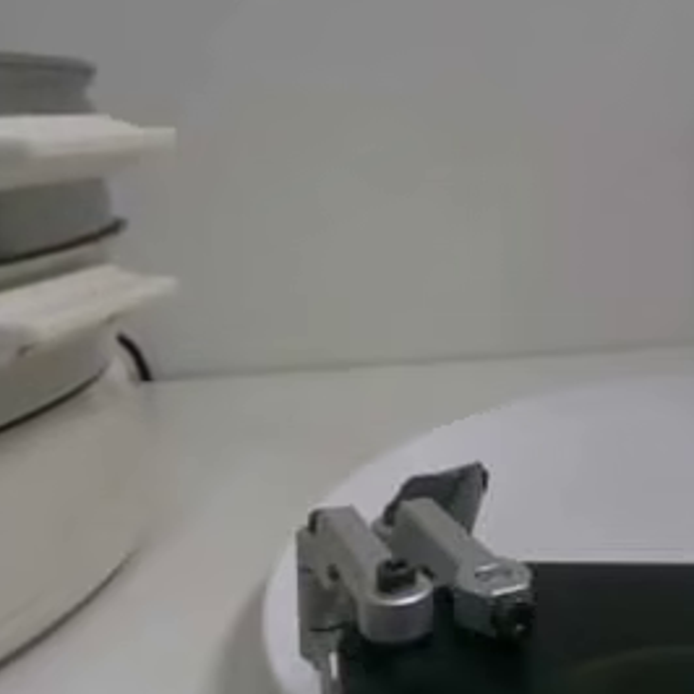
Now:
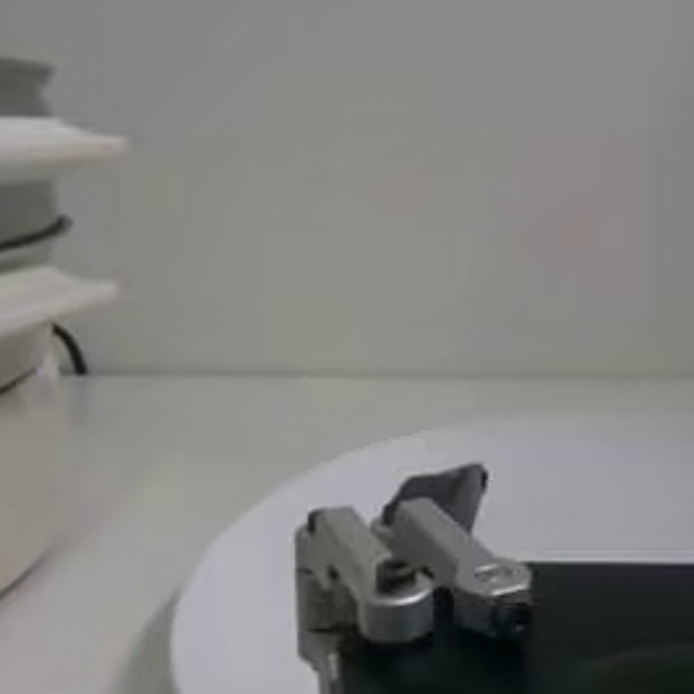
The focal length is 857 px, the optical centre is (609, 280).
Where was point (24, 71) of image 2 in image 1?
[66, 69]
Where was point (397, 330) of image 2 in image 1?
[454, 313]
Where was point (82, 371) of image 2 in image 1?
[148, 378]
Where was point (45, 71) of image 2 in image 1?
[87, 70]
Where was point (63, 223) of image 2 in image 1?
[120, 222]
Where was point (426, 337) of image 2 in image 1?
[483, 319]
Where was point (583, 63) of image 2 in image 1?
[620, 25]
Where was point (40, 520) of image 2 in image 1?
[122, 520]
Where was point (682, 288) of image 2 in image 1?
out of view
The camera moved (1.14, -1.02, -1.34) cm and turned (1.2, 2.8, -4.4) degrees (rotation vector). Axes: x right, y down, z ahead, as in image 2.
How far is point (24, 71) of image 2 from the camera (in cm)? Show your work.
Match in image 1: (66, 69)
Lens distortion: too large to triangulate
Depth ≈ 35.2 cm
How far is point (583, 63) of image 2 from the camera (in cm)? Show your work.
Match in image 1: (620, 25)
Lens distortion: small
Without the rotation = (620, 25) rotated by (-1.2, -2.8, 4.4) degrees = (597, 44)
Shift in y = 44 − 63 = -19 px
Pixels from centre = 44 − 280 = -236 px
Depth = (focal length × move down − pixels from centre × move ahead) ÷ shift = (857 × (-1.02) − (-236) × (-1.34)) ÷ (-19) = (-874.14 − 316.24) ÷ (-19) = -1190.38 ÷ (-19) = 62.7 cm
